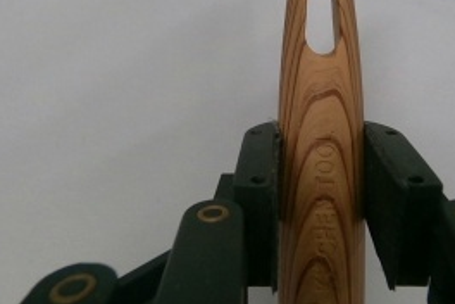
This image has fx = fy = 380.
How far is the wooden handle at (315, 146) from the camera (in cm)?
9.6
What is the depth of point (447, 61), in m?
0.15
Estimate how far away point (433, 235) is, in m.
0.07
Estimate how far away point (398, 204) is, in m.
0.07
